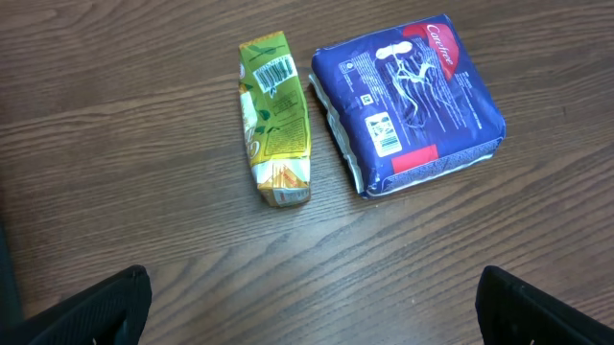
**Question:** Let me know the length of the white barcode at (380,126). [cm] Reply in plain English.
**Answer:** The overall length of the white barcode at (380,126) works out to 3.2 centimeters.

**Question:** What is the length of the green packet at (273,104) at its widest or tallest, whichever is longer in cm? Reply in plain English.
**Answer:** At full length, the green packet at (273,104) measures close to 13.6 centimeters.

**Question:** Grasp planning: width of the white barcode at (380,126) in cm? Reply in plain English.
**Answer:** The white barcode at (380,126) has a width of 1.9 centimeters.

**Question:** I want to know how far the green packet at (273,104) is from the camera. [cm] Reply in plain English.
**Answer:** The green packet at (273,104) has a depth from the camera of 24.0 centimeters.

